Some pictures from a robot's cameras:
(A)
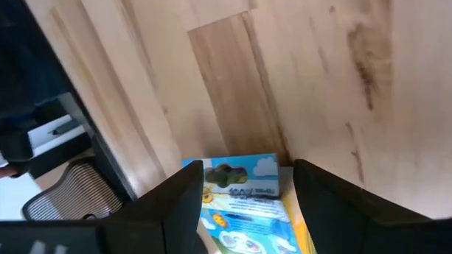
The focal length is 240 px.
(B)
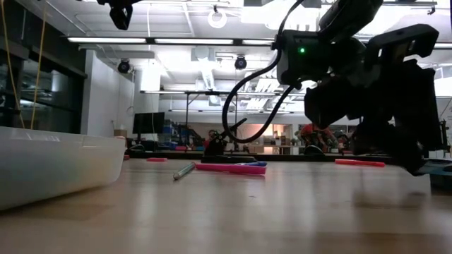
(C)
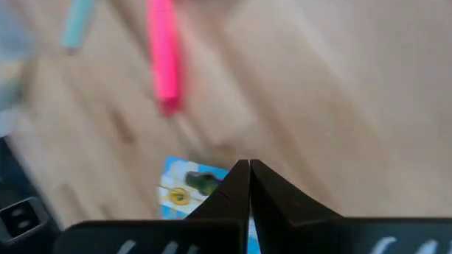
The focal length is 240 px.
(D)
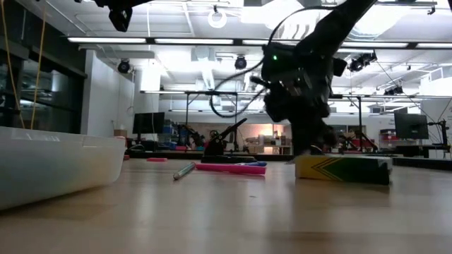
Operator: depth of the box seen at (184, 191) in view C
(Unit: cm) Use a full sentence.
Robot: The box seen at (184, 191) in view C appears at a camera distance of 17.2 cm.
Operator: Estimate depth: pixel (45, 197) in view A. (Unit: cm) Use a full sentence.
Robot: The distance between the camera and pixel (45, 197) in view A comes out to 192.7 cm.
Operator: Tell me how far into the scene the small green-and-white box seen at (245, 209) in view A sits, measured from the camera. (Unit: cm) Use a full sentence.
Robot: The camera is separated from the small green-and-white box seen at (245, 209) in view A by 12.0 cm.
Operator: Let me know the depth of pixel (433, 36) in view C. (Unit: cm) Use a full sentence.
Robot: The z-distance from the camera to pixel (433, 36) in view C is 8.2 cm.
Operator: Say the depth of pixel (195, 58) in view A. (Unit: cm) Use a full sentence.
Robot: The depth of pixel (195, 58) in view A is 12.7 cm.
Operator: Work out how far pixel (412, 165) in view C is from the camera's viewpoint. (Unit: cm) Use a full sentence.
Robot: Pixel (412, 165) in view C appears at a camera distance of 9.6 cm.
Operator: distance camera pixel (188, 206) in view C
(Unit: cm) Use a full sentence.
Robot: The camera is separated from pixel (188, 206) in view C by 17.4 cm.
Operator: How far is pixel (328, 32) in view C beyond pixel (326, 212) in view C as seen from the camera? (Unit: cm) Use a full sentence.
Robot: The distance from the camera to pixel (328, 32) in view C exceeds that to pixel (326, 212) in view C by 3.8 cm.
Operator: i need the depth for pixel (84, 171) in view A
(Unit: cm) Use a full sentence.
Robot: The camera is separated from pixel (84, 171) in view A by 171.4 cm.
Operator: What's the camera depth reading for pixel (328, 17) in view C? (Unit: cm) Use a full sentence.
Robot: Pixel (328, 17) in view C lies at roughly 9.7 cm from the camera.
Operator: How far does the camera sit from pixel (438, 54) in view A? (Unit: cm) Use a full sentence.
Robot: The depth of pixel (438, 54) in view A is 6.9 cm.
